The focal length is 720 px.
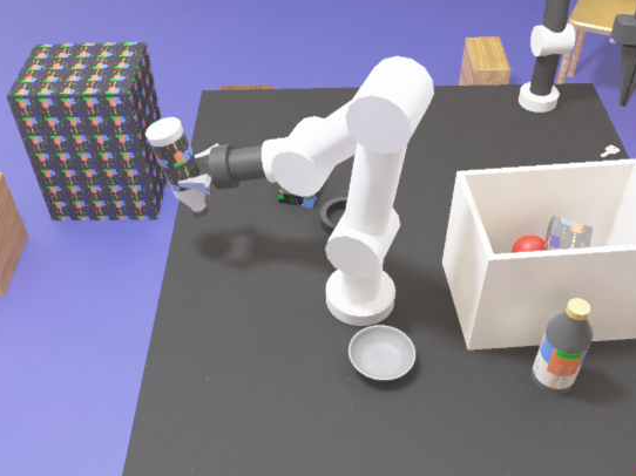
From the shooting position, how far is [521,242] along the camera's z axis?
4.049 feet

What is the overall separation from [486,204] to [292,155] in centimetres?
35.2

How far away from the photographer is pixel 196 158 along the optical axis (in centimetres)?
126.8

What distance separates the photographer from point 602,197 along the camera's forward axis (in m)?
1.260

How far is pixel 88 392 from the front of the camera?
2.137m

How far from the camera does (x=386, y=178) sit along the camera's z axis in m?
1.036

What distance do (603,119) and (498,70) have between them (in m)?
1.167

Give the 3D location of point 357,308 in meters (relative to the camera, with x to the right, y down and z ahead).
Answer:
(0.066, 0.121, 1.233)

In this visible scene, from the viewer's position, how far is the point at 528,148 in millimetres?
1594

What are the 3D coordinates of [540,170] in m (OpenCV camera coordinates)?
(0.365, -0.111, 1.203)

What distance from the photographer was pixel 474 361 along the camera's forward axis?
3.932 ft

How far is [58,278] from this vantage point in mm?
2463

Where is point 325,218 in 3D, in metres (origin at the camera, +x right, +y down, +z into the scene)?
(0.014, -0.038, 1.408)

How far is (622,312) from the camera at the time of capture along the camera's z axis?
1177 mm

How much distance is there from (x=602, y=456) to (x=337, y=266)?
0.480 metres
